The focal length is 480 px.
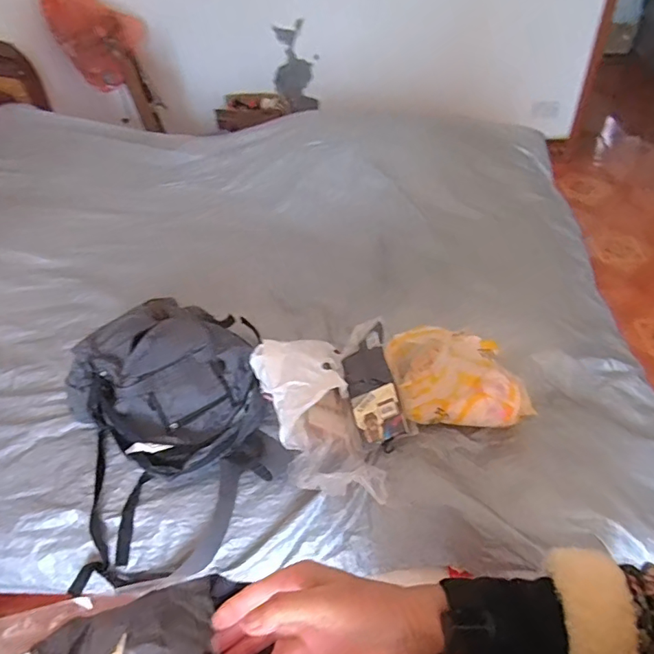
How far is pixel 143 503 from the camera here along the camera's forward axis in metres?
0.876

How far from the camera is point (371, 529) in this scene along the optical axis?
2.604 ft

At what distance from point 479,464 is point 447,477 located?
6.8 cm

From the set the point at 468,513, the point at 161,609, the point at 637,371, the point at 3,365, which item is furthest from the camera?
the point at 3,365

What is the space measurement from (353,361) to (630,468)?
19.31 inches

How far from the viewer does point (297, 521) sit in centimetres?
82.1

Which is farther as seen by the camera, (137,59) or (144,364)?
(137,59)

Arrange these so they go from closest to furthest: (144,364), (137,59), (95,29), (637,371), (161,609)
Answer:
(161,609) < (144,364) < (637,371) < (95,29) < (137,59)

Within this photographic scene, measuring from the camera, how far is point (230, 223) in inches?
58.56

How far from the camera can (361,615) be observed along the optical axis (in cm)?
32.0

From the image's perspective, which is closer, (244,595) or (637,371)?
(244,595)

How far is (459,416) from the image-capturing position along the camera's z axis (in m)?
0.777

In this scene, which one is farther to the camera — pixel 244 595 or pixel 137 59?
pixel 137 59

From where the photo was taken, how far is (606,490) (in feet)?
2.503

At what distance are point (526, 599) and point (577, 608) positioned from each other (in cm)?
3.2

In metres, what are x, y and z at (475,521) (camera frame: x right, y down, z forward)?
(0.223, 0.293, 0.726)

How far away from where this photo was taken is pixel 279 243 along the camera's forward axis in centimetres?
144.7

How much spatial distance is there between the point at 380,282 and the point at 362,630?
3.172 ft

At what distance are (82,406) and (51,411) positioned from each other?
0.129 meters

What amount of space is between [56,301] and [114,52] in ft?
5.081

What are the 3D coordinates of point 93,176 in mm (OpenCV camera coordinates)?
(-794, -513, 1638)

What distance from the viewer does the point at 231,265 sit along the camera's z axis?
140.5 cm

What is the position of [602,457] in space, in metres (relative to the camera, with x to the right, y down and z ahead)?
(0.458, 0.217, 0.799)
